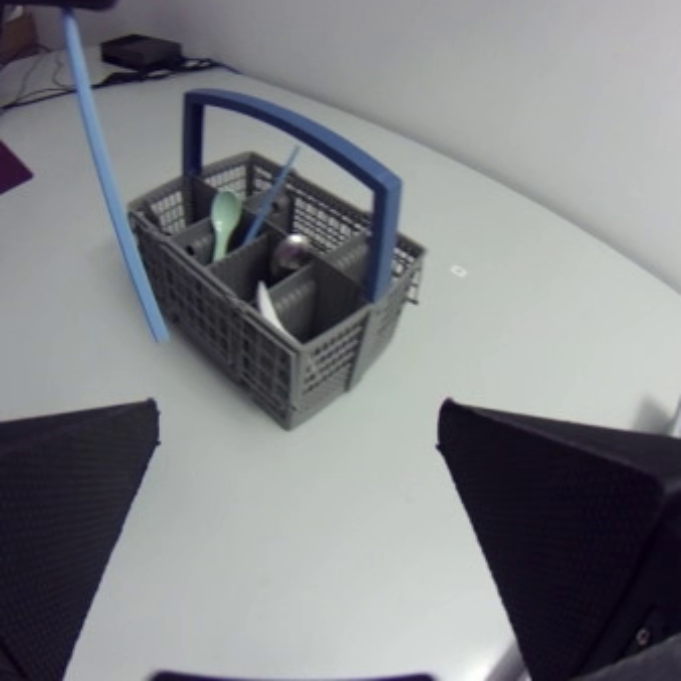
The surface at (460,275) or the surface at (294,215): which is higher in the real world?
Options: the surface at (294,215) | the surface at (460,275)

the surface at (294,215)

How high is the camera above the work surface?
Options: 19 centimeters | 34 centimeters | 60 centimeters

34 centimeters

